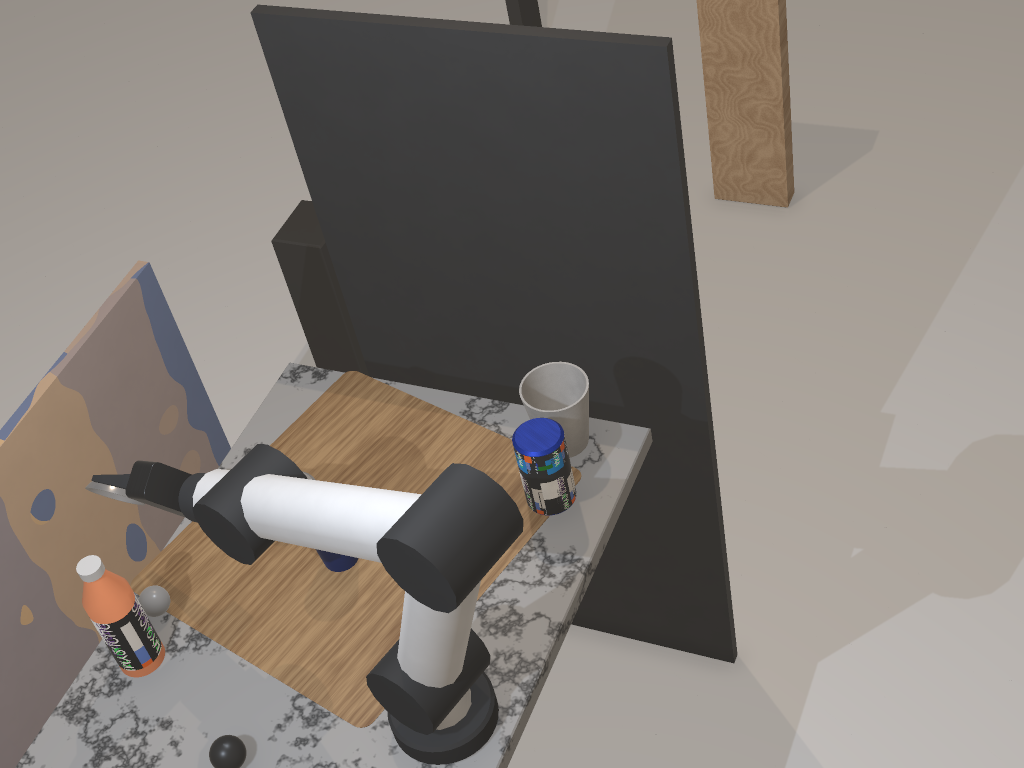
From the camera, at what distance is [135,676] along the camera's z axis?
188.3 centimetres

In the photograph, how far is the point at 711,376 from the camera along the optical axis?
10.565 ft

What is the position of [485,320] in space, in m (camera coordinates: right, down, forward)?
(-0.040, -0.096, 2.299)

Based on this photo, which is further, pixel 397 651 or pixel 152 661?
pixel 152 661

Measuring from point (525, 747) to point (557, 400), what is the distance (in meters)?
0.874

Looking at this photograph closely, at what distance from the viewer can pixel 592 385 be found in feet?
7.581

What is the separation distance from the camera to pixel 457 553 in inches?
54.24

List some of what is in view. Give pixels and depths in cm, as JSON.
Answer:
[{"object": "bottle", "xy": [119, 619], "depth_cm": 180.7}, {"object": "can", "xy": [544, 466], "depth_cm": 188.6}]

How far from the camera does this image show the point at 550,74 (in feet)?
6.261

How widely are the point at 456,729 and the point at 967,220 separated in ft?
7.134

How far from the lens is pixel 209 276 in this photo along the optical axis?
374.8 cm

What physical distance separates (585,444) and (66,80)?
304.6 cm

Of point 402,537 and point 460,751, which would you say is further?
point 460,751

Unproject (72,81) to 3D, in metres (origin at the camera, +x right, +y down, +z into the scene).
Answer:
(-1.310, -0.901, 4.518)

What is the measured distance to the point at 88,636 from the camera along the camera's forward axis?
2239 millimetres

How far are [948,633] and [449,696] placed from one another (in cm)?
132.5

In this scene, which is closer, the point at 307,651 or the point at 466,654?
the point at 466,654

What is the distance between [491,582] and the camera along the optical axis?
74.66 inches
